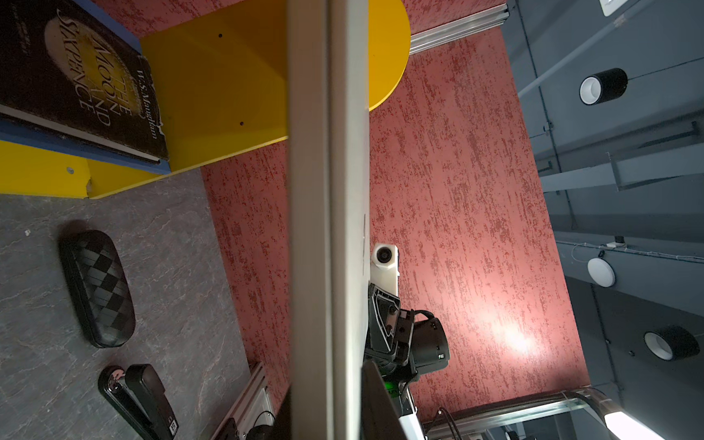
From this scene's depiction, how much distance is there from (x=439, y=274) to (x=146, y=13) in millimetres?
866

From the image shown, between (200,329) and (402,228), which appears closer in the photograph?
(200,329)

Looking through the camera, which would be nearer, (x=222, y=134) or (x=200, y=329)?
(x=222, y=134)

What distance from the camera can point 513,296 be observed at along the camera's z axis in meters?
0.832

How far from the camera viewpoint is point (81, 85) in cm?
26.6

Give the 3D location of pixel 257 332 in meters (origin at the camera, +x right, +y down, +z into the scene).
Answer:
(-0.299, 0.331, 0.846)

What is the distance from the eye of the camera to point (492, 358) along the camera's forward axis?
838 mm

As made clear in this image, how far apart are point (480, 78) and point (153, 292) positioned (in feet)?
3.140

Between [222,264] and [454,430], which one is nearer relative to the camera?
[454,430]

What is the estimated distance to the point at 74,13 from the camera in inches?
10.99

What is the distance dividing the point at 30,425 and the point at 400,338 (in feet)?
1.398

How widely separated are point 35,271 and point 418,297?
31.61 inches

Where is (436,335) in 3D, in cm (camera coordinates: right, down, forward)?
(11.7, 15.2, 39.6)

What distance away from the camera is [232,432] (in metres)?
0.607

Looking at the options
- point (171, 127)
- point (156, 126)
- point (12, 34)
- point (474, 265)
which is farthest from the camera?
point (474, 265)

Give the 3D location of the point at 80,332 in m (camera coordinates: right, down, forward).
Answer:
(-0.374, 0.145, 0.354)

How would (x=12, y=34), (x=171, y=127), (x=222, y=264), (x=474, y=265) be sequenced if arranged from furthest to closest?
(x=474, y=265) > (x=222, y=264) > (x=171, y=127) > (x=12, y=34)

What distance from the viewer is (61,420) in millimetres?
311

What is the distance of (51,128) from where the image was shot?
234 mm

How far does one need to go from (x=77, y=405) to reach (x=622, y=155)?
122.67 inches

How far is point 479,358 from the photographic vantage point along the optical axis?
0.839m

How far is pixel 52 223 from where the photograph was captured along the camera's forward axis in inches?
13.84

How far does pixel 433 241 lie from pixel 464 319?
233mm
